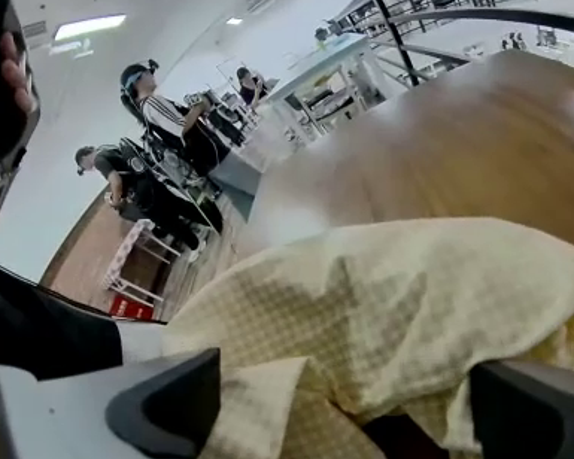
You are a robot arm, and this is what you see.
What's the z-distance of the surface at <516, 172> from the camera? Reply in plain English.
The surface at <516, 172> is at a depth of 13.4 centimeters.

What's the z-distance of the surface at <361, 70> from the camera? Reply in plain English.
The surface at <361, 70> is at a depth of 230.7 centimeters.

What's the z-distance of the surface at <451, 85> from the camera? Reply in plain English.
The surface at <451, 85> is at a depth of 27.8 centimeters.

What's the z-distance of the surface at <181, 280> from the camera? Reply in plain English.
The surface at <181, 280> is at a depth of 293.2 centimeters.

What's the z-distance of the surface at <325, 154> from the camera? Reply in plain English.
The surface at <325, 154> is at a depth of 38.3 centimeters.

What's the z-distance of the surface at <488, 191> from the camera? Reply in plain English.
The surface at <488, 191> is at a depth of 14.5 centimeters.

